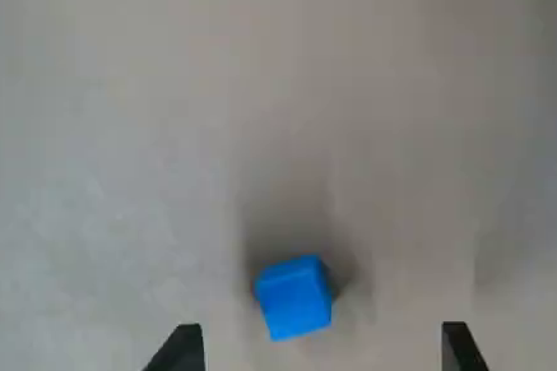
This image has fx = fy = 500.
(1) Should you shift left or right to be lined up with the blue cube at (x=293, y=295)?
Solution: left
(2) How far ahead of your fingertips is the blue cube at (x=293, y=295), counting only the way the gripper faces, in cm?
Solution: 0.6
